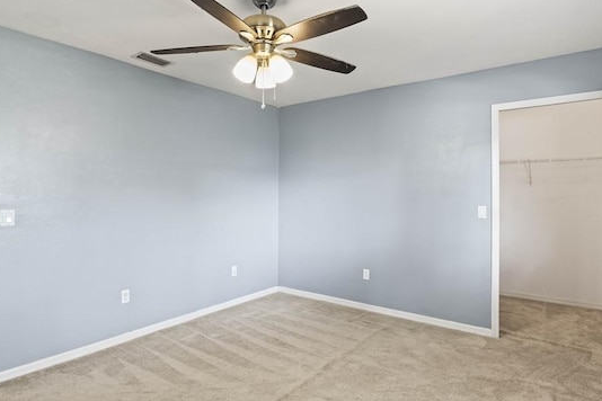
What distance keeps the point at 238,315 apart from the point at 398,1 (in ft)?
10.5

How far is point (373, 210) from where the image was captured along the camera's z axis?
167 inches

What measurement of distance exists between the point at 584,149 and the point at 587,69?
1.70m

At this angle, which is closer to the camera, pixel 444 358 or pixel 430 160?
pixel 444 358

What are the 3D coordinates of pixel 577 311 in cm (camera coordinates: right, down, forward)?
(304, 122, 417)

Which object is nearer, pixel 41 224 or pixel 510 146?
pixel 41 224

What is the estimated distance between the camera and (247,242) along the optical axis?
4589 mm

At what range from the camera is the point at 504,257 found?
16.2 feet

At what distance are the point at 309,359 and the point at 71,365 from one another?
1805mm

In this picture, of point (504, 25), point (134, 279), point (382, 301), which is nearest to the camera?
point (504, 25)

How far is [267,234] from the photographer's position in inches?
192

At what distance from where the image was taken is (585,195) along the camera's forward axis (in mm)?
4383

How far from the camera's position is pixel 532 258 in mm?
4704

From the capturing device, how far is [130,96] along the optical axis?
133 inches

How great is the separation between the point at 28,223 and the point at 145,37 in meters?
1.61

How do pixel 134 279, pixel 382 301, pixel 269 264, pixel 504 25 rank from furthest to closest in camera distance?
1. pixel 269 264
2. pixel 382 301
3. pixel 134 279
4. pixel 504 25

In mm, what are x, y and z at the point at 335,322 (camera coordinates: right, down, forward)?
(348, 1238, 3830)

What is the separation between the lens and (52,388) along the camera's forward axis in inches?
99.0

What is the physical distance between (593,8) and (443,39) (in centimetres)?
88

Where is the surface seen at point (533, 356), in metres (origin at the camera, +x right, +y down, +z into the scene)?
(1.85, 1.24, 3.02)

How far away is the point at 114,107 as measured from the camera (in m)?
3.25

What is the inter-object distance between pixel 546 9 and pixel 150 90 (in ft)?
10.4
